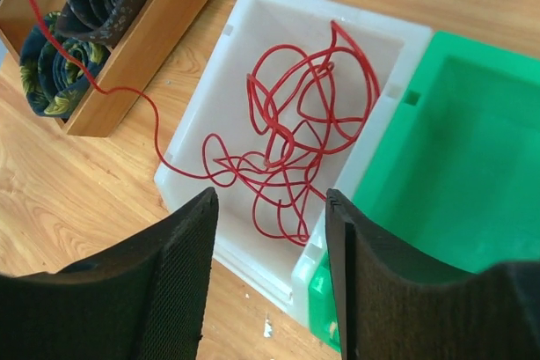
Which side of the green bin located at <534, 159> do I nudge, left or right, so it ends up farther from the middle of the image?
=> left
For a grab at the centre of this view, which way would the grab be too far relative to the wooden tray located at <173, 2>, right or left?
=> right
